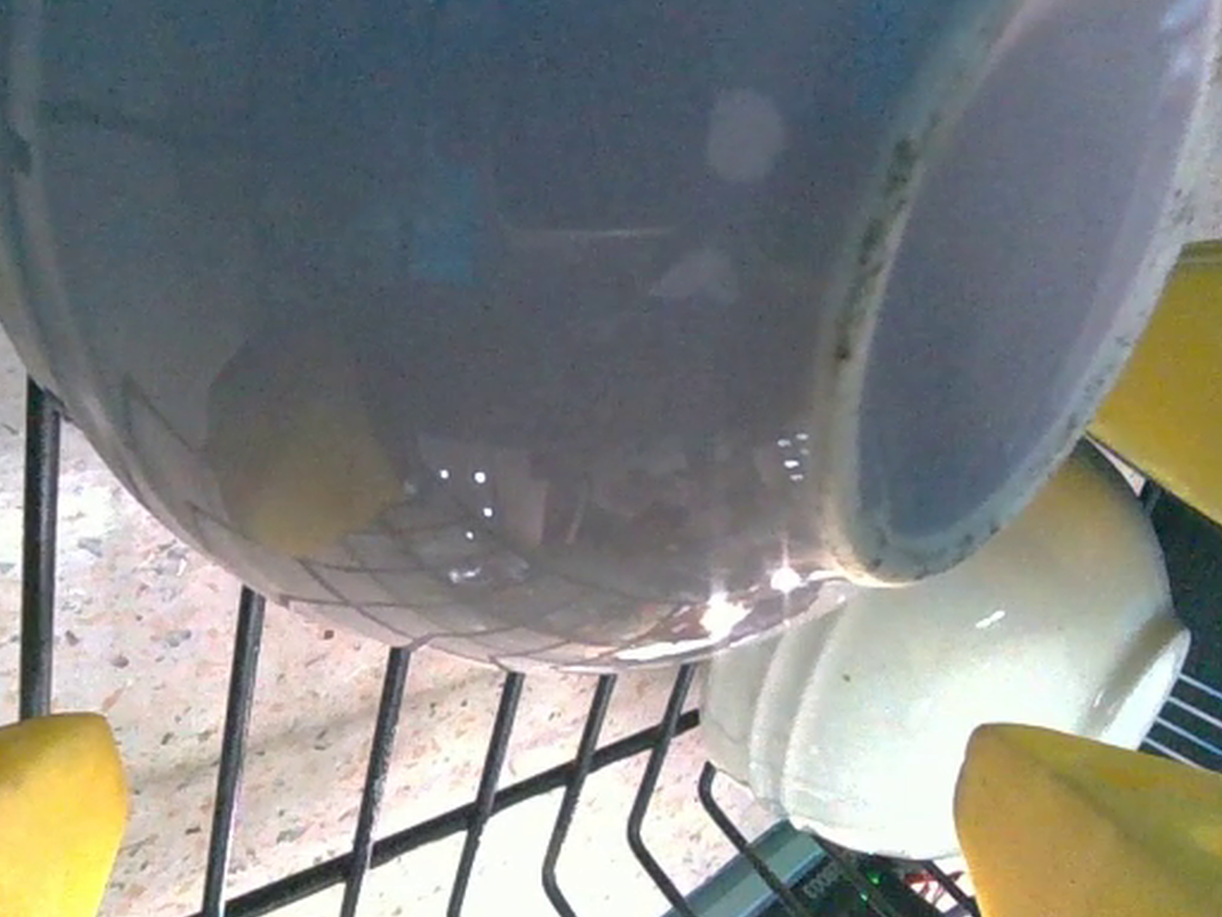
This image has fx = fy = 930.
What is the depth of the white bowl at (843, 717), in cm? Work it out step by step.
Actual size ≈ 9.5 cm
Edges: (759, 798), (1163, 567)
Apparent size = sqrt((1163 - 759)^2 + (798 - 567)^2) = 465 px
Distance from the camera = focal length * actual size / apparent size = 930 * 9.5 / 465 = 19.0 cm
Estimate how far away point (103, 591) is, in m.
0.131
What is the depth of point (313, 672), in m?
0.162
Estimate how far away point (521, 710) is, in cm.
20.6
